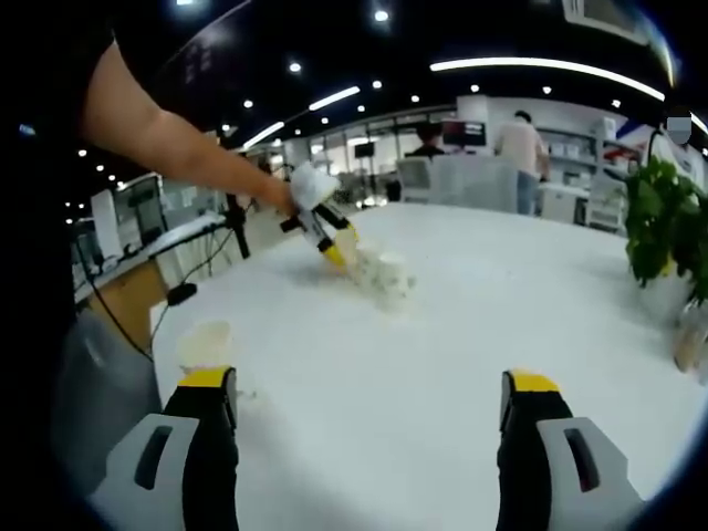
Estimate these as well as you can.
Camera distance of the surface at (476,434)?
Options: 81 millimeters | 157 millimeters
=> 157 millimeters
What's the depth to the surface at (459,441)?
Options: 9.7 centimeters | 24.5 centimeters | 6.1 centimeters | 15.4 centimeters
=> 15.4 centimeters
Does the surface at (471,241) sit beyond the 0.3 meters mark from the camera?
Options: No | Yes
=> Yes
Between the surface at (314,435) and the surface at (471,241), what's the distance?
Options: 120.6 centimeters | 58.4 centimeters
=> 58.4 centimeters
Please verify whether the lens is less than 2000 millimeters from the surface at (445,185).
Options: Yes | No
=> Yes
